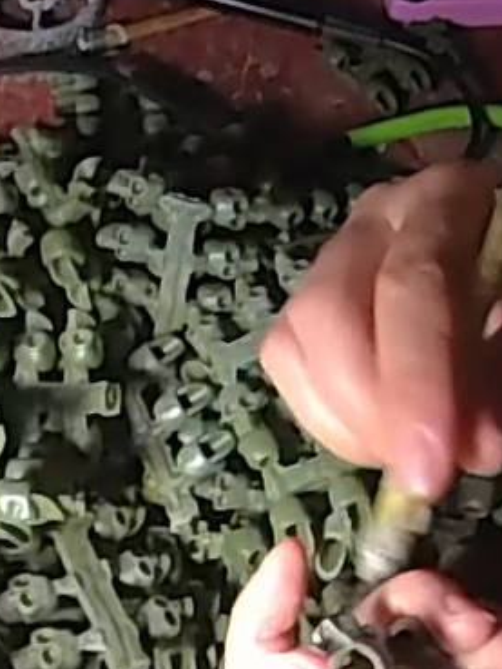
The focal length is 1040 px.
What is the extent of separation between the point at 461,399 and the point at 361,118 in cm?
29.0

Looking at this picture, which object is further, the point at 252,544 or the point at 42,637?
the point at 252,544

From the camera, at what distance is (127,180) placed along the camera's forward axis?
36.7 centimetres

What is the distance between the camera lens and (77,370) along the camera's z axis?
0.360 metres

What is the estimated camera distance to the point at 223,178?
1.423 ft

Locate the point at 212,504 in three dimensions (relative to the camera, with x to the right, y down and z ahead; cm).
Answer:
(-1.3, 6.0, 37.7)

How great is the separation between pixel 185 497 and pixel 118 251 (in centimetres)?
9.2

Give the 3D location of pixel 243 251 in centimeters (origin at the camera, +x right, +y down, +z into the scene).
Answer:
(-0.3, -3.1, 38.1)

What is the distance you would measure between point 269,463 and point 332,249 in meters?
0.116

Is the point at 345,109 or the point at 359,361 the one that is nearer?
the point at 359,361

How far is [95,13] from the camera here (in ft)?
1.671

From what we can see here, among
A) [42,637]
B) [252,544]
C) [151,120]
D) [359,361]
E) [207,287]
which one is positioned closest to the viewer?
[359,361]

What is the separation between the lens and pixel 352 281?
0.254 meters

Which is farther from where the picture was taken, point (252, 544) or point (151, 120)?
point (151, 120)

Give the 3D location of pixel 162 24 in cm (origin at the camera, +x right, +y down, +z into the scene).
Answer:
(-4.4, -15.4, 51.3)

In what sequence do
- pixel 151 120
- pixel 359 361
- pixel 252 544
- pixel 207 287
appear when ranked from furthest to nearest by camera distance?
pixel 151 120 > pixel 207 287 > pixel 252 544 > pixel 359 361

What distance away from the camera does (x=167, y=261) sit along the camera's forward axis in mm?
381

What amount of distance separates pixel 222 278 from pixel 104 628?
13.0 centimetres

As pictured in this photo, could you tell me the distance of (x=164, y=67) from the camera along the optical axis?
1.660 feet

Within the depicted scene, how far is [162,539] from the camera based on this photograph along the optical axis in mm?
368

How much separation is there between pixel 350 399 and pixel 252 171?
0.205 meters

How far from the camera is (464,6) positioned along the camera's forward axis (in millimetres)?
500

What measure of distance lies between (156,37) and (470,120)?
6.32 inches
